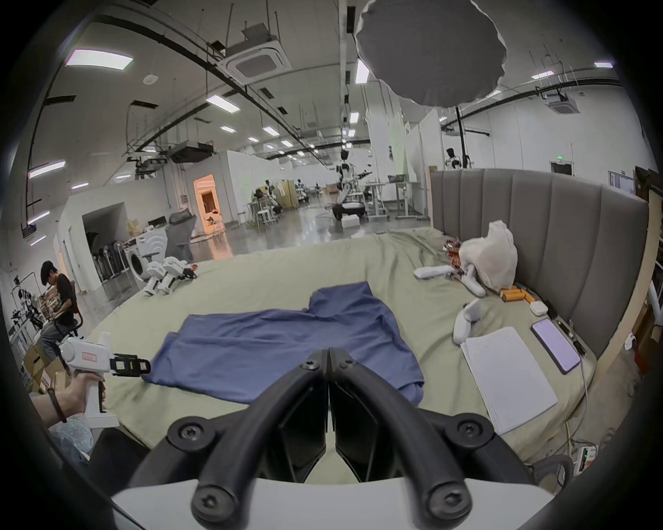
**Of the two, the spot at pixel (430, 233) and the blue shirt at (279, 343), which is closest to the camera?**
The blue shirt at (279, 343)

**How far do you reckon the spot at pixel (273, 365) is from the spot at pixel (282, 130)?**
Roughly 803.2cm

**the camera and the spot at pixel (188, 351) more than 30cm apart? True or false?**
True

